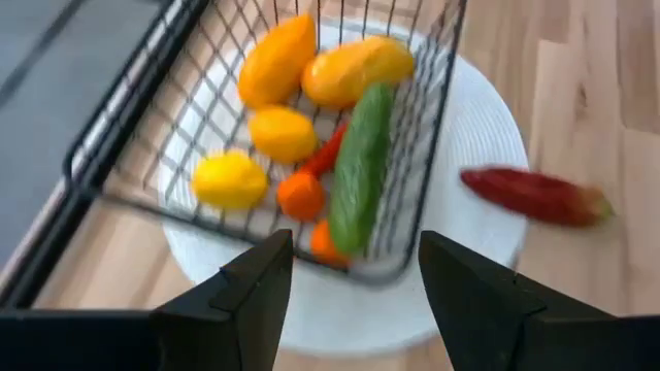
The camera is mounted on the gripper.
- From end to end, how long is the long green cucumber @ (x=360, y=170), in cm? Digits only.
= 15.8
- In the real world, how wide is the long green cucumber @ (x=360, y=170), in cm? Digits only.
= 4.2
- Which sits further from the lens, the long green cucumber @ (x=360, y=170) or the basket @ (x=125, y=135)?
= basket
